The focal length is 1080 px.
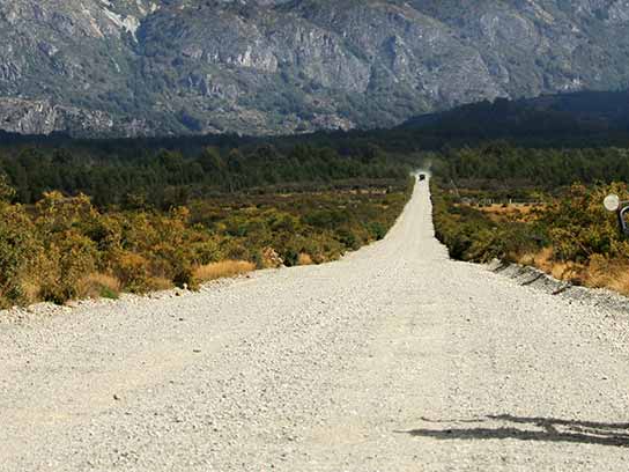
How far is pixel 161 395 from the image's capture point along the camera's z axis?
350 inches

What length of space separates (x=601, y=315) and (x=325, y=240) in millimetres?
49484

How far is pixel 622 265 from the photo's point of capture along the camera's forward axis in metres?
23.2

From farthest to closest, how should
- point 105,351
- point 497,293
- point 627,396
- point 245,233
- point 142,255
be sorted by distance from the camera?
point 245,233 > point 142,255 > point 497,293 > point 105,351 > point 627,396

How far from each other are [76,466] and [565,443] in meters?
2.94

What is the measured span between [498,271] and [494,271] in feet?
1.79

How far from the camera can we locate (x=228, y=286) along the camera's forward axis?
1108 inches

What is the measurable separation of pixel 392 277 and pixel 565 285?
6948 mm

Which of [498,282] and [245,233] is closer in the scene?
[498,282]

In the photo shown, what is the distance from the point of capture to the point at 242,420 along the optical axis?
7645 millimetres

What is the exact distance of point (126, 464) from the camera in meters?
6.27

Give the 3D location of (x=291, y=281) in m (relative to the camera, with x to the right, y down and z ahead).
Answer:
(-0.59, 1.23, 29.19)

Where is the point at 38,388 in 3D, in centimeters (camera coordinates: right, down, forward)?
(-231, 128, 934)

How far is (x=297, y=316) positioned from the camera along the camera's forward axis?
648 inches

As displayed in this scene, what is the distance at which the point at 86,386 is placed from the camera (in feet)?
30.9

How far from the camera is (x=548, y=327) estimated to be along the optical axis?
14.1 meters

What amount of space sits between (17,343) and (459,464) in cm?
802

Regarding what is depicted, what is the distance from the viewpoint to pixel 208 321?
16.0 m

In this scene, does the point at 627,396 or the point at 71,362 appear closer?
the point at 627,396

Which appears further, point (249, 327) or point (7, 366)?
point (249, 327)

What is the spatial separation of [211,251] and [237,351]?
23.4 m

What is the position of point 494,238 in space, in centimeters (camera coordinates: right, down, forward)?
(877, 14, 5220)

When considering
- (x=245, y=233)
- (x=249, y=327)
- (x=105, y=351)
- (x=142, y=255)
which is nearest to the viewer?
(x=105, y=351)
